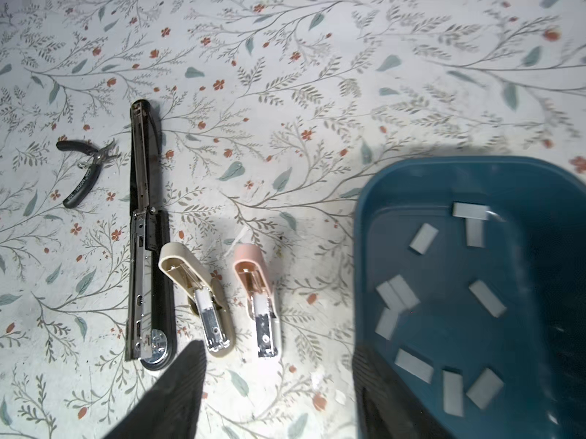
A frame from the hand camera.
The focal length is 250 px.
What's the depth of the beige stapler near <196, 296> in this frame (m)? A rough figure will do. Roughly 0.23 meters.
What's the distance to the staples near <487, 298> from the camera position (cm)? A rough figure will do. Somewhere near 22 centimeters.
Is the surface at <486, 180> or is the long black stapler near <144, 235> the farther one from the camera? The long black stapler near <144, 235> is farther.
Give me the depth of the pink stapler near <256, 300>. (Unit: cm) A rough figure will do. Looks like 22 centimeters.
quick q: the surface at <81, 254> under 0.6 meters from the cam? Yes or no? Yes.
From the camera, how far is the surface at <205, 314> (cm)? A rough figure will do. About 23 centimeters from the camera.
